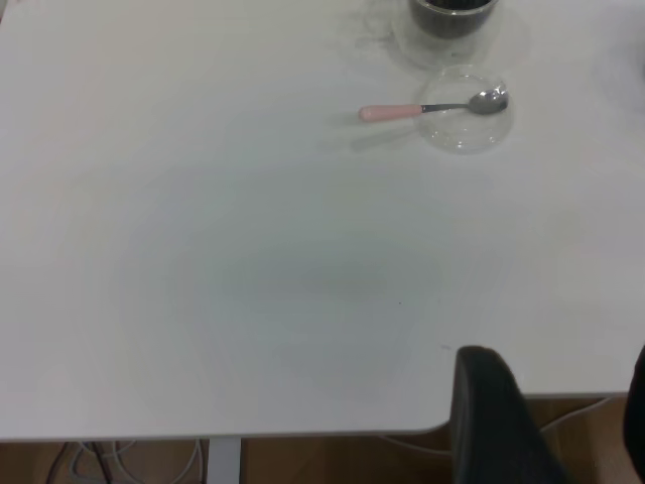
So how far away from us is the point at (x=324, y=21) in this picture?
A) 61.1 cm
B) 14.7 cm
C) 30.0 cm
A)
How much extra depth does the point at (x=392, y=376) have over the point at (x=458, y=406)?
A) 56.1 cm
B) 146.4 cm
C) 34.7 cm
D) 90.6 cm
C)
Can you estimate how far the point at (x=392, y=376) is from the point at (x=327, y=368)?
A) 30.3 cm
B) 9.1 cm
C) 16.6 cm
D) 5.0 cm
D)
At what distance from the camera does the point at (x=488, y=277) appear?
A) 25.8 cm
B) 49.6 cm
C) 184.2 cm
D) 95.6 cm
B)
What's the range from the camera to the point at (x=327, y=368)?
A) 18.1 cm
B) 11.3 cm
C) 46.7 cm
D) 29.1 cm
C)
From this vantage point, how far off is the point at (x=34, y=266)?
A) 50.3 cm
B) 91.7 cm
A)
